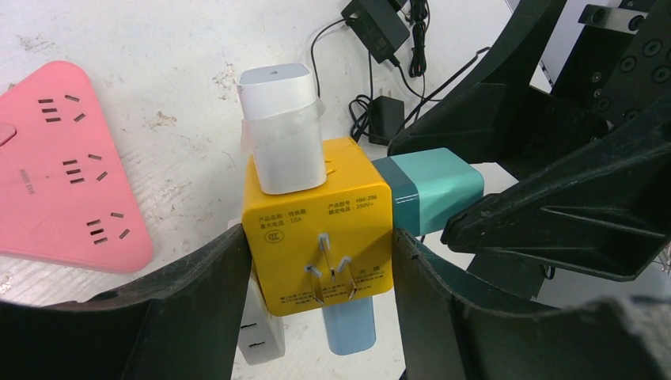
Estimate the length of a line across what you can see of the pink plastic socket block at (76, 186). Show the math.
Actual size ~ 13.5 cm
Edge pixels: (76, 66), (76, 266)
Apparent size = 266 - 66 = 200 px
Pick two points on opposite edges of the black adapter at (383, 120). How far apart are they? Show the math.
Actual size ~ 4.0 cm
Edge pixels: (370, 121), (404, 120)
Apparent size = sqrt((404 - 370)**2 + (121 - 120)**2) = 34 px
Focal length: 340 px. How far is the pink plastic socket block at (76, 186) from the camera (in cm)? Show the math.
Depth = focal length * actual size / apparent size = 340 * 13.5 / 200 = 22.9 cm
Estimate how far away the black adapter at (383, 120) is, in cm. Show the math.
Depth = focal length * actual size / apparent size = 340 * 4.0 / 34 = 40.0 cm
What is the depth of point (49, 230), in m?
0.206
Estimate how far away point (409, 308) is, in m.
0.111
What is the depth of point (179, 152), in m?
0.287
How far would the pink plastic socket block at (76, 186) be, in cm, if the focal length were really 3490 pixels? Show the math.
Depth = focal length * actual size / apparent size = 3490 * 13.5 / 200 = 235.6 cm
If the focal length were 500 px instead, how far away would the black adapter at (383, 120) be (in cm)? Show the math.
Depth = focal length * actual size / apparent size = 500 * 4.0 / 34 = 58.8 cm
